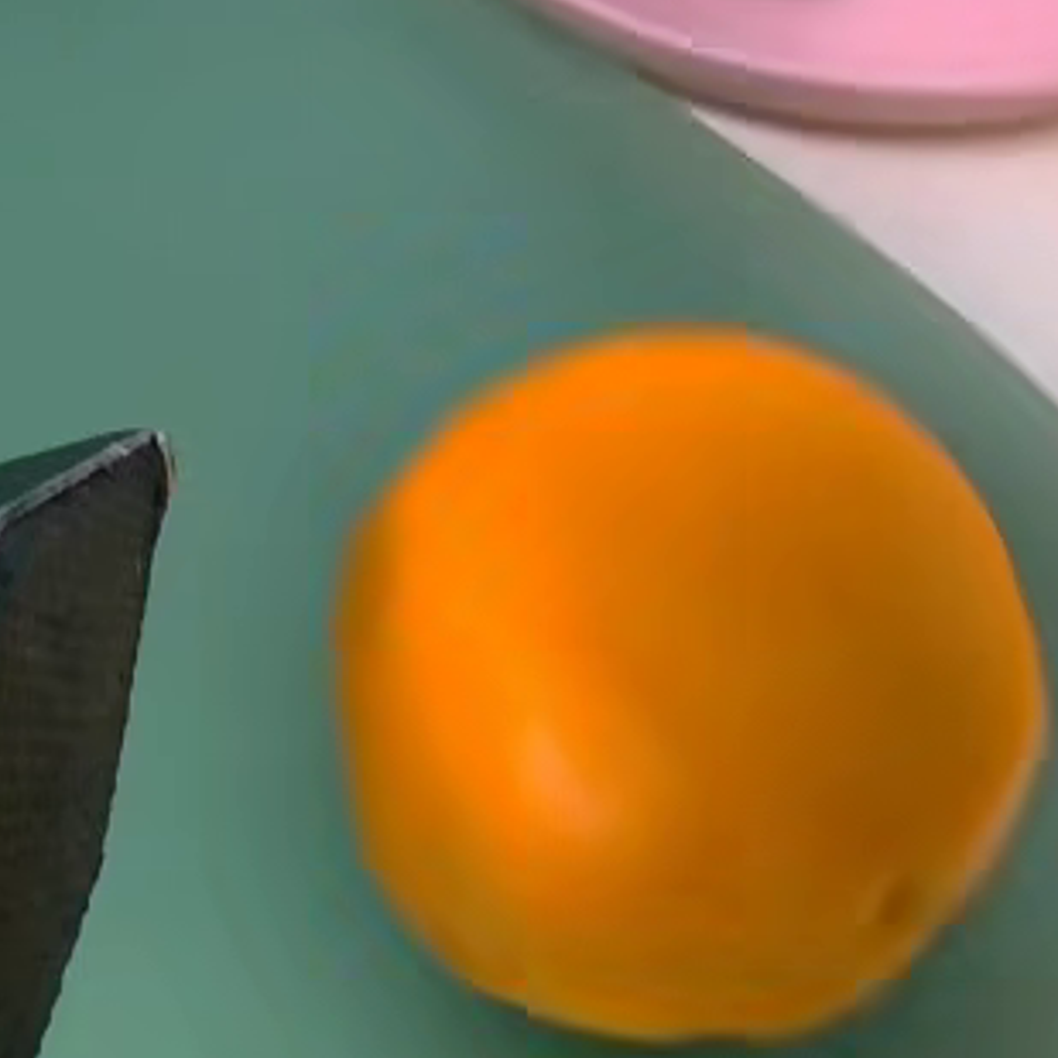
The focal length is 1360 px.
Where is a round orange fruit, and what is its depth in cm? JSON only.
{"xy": [686, 676], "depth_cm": 11.8}
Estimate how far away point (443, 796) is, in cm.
11.9
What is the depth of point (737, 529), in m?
0.127
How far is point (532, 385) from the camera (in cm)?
13.8
